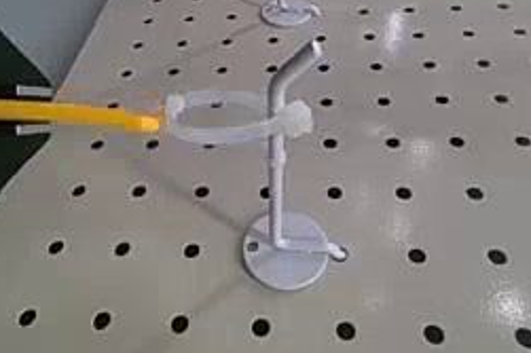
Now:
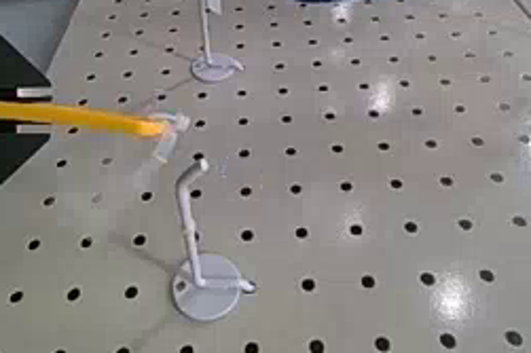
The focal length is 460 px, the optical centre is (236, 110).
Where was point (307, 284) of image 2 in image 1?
[416, 255]
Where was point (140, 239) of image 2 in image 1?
[203, 191]
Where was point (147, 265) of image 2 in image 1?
[210, 220]
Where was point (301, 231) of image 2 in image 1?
[403, 191]
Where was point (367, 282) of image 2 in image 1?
[495, 257]
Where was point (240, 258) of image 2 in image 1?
[326, 219]
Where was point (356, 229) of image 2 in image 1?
[475, 192]
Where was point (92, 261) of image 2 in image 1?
[144, 212]
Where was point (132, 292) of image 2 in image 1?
[192, 251]
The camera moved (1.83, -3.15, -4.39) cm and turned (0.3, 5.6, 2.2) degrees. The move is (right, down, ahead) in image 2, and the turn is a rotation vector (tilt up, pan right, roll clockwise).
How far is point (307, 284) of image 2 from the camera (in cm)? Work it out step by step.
Match in image 1: (416, 255)
Lens distortion: small
With the camera's turn undone = (416, 255) rotated by (-0.3, -5.6, -2.2) degrees = (371, 247)
Parallax in x = 371 - 307 = 64 px
Pixels from centre = 371 - 236 = 135 px
Depth = (focal length × move right - pixels from centre × move ahead) / parallax = (460 × 1.83 - 135 × (-4.39)) / 64 = (841.8 - (-592.65)) / 64 = 1434.45 / 64 = 22.4 cm
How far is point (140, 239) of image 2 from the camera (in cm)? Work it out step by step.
Match in image 1: (203, 191)
Lens distortion: small
With the camera's turn undone = (203, 191) rotated by (-0.3, -5.6, -2.2) degrees = (161, 197)
Parallax in y = 197 - 239 = -42 px
Pixels from centre = 197 - 110 = 87 px
Depth = (focal length × move down - pixels from centre × move ahead) / parallax = (460 × (-3.15) - 87 × (-4.39)) / (-42) = (-1449 - (-381.93)) / (-42) = -1067.07 / (-42) = 25.4 cm
